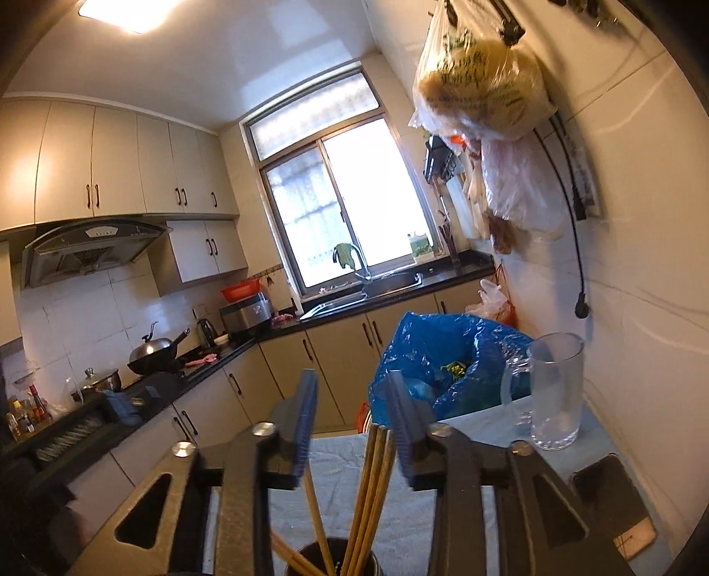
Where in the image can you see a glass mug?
(554, 390)

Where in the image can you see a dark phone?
(607, 501)

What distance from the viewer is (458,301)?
1.276m

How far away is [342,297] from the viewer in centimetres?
190.1

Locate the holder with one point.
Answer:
(337,556)

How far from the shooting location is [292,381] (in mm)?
1631

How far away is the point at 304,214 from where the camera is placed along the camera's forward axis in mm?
2052

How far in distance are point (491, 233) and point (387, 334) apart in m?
0.767

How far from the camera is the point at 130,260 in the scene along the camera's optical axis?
129.1 centimetres

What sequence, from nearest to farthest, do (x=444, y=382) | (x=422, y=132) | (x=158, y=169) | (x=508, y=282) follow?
(x=444, y=382)
(x=508, y=282)
(x=158, y=169)
(x=422, y=132)

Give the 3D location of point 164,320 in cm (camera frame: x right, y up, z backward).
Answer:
(-123.8, -8.8, -152.1)

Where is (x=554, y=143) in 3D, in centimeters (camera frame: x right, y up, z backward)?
(37.6, 29.9, -32.3)

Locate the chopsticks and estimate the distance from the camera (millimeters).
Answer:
(372, 492), 167 millimeters

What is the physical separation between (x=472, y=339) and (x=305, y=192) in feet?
5.911

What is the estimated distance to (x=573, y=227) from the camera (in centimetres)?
37.4

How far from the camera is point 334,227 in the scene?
6.609 ft

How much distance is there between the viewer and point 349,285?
1997 mm

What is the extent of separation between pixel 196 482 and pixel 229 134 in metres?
2.612

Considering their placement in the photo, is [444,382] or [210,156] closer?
[444,382]

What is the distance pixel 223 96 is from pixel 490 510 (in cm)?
248.1

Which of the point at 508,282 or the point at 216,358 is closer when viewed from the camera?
the point at 508,282
